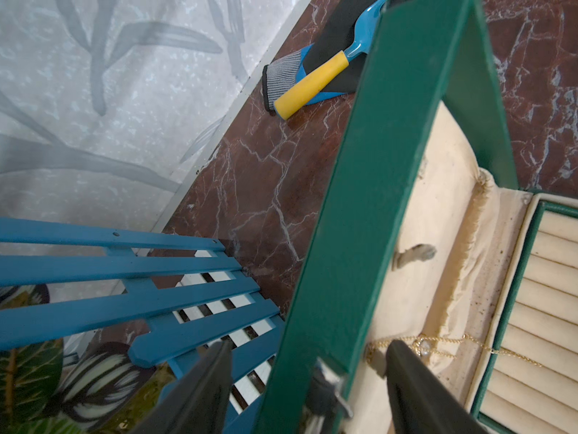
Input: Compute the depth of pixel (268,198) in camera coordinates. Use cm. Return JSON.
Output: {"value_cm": 33.0}
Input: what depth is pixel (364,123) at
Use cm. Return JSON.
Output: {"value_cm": 7.3}
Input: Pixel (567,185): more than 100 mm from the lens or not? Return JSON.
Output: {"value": true}
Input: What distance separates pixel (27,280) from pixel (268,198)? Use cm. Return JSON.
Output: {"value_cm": 22.4}
